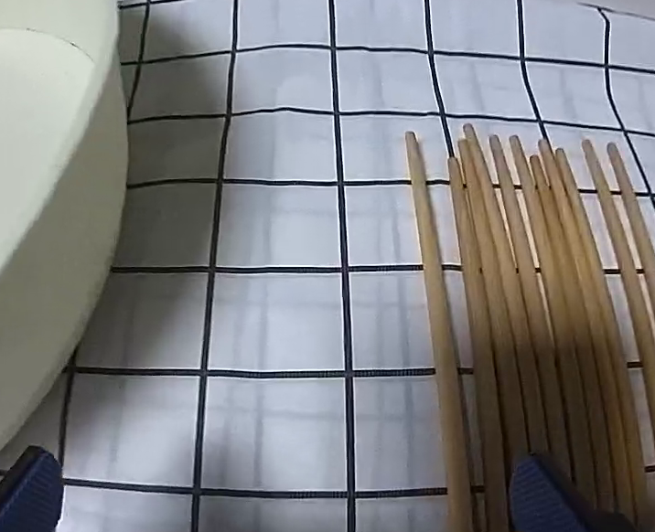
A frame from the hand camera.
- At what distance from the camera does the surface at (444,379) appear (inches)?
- 7.0 in or so.
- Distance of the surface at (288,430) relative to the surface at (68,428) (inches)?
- 2.9 in or so.
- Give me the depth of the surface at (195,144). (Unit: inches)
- The camera is 9.0 in from the surface at (195,144).
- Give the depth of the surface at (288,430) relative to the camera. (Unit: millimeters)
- 171 mm.
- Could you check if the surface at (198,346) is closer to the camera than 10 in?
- yes
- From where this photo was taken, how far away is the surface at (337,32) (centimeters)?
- The surface at (337,32) sits about 25.5 cm away.
